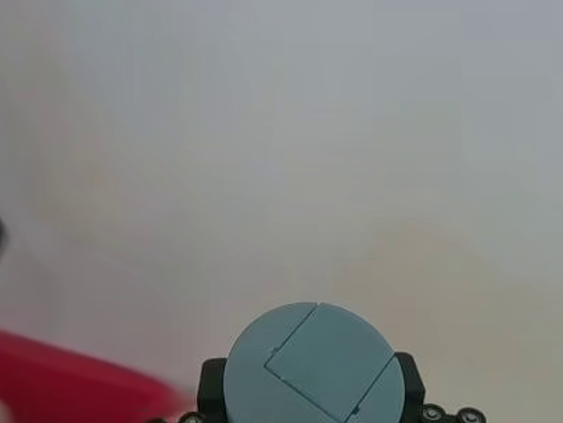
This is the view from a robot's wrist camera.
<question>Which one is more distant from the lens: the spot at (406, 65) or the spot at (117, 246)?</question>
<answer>spot at (117, 246)</answer>
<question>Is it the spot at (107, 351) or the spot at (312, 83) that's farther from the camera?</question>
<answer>spot at (107, 351)</answer>
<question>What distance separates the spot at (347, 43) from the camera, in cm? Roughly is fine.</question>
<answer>23</answer>
